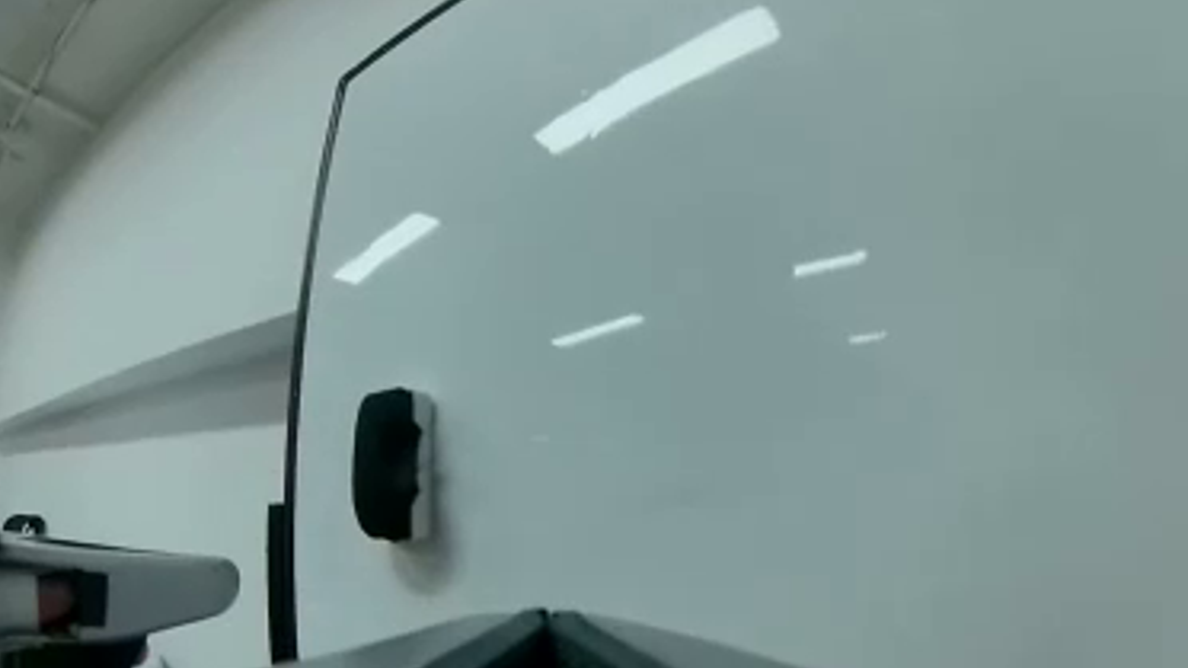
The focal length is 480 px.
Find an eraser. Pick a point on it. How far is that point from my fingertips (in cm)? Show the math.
Where the fingertips would meet: pixel (526, 598), depth ≈ 10.7 cm
Eraser: pixel (394, 465), depth ≈ 33.1 cm
Forward = object depth − fingertip depth = 33.1 − 10.7 = 22.4 cm
Right of the fingertips ≈ -10.9 cm
Down from the fingertips ≈ 1.4 cm
Straight-line distance = √(forward² + right² + down²) = √(22.4² + (-10.9)² + 1.4²) = 25.0 cm
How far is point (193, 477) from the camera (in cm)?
99.5
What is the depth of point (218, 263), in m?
0.911
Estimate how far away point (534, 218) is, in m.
0.348
